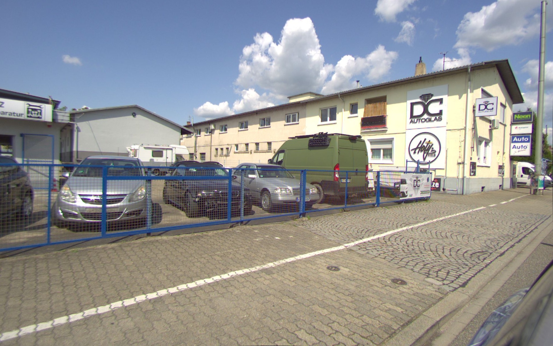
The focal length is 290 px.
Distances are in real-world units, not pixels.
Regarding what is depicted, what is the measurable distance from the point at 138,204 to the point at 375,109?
1910 centimetres

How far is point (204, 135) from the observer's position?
4213 centimetres

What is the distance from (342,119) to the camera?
77.0ft

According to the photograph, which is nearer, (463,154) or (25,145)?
(25,145)

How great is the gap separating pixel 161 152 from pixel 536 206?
26170 mm

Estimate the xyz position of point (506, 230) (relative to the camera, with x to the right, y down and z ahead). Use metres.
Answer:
(5.76, 1.45, 7.05)

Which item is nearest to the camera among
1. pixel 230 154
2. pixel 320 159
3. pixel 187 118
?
pixel 320 159

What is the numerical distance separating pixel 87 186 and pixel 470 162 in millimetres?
18929

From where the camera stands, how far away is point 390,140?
67.6 feet

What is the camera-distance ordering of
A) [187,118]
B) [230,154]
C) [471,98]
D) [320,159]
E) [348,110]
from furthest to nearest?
[187,118] > [230,154] > [348,110] > [471,98] > [320,159]

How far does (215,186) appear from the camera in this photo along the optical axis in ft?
19.8

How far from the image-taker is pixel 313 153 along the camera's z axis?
11.0m

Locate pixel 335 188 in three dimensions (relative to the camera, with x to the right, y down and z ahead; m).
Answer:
(1.89, 0.53, 8.62)

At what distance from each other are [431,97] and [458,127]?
250 cm

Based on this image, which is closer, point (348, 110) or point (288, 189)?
point (288, 189)

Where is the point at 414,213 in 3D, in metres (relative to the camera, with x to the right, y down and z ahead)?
(4.46, 1.33, 9.03)

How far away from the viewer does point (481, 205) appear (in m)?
11.6

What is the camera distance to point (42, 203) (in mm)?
4065

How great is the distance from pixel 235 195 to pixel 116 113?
2864 cm

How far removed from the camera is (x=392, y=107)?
20303 mm

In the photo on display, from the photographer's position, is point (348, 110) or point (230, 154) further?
point (230, 154)

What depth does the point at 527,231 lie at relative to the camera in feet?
23.1

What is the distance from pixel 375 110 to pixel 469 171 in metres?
7.26
